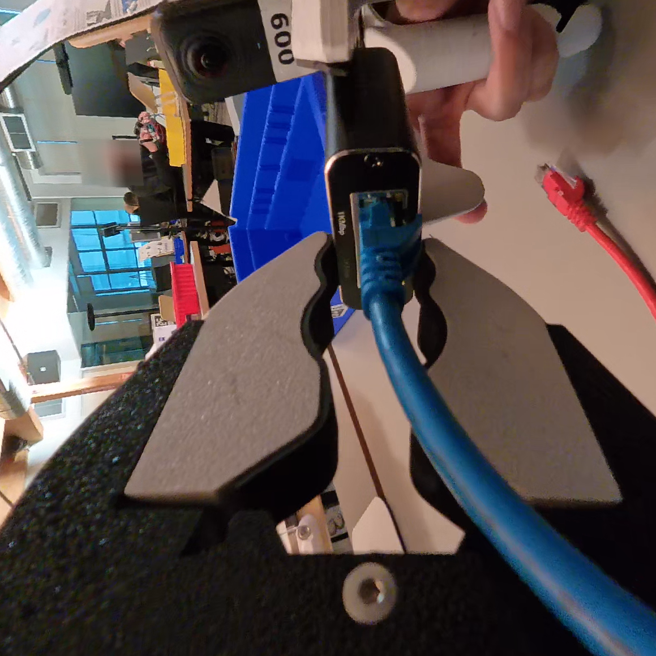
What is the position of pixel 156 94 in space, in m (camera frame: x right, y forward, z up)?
(-1.333, 3.593, 1.870)

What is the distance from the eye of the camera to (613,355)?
210mm

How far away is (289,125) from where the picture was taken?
0.48 metres

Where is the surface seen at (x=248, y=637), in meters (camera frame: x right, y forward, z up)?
(-0.007, 0.050, -0.031)

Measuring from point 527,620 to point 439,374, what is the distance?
39 millimetres

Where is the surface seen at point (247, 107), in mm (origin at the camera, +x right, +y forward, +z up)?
(-80, 455, 227)

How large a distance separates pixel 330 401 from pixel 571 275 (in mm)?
198

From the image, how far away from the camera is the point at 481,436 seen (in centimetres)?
7.1

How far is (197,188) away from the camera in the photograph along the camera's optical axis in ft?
11.67

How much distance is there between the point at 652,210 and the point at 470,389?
0.16 meters

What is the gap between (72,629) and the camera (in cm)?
5.4

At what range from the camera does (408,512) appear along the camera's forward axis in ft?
1.51

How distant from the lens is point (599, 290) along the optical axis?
0.692ft

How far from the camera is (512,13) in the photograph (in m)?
0.15

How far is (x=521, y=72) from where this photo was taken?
0.535 ft
